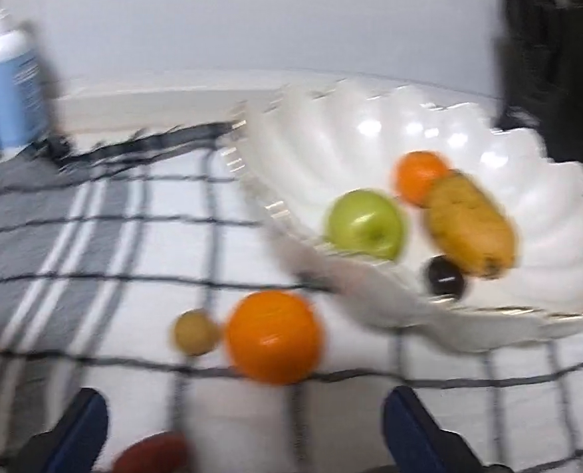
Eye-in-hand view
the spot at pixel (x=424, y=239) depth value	27.8 cm
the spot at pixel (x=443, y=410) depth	18.0 cm
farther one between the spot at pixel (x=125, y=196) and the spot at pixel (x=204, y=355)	The spot at pixel (x=125, y=196)
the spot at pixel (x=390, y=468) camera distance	15.4 cm
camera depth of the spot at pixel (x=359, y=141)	35.5 cm
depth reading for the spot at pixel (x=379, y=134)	35.9 cm
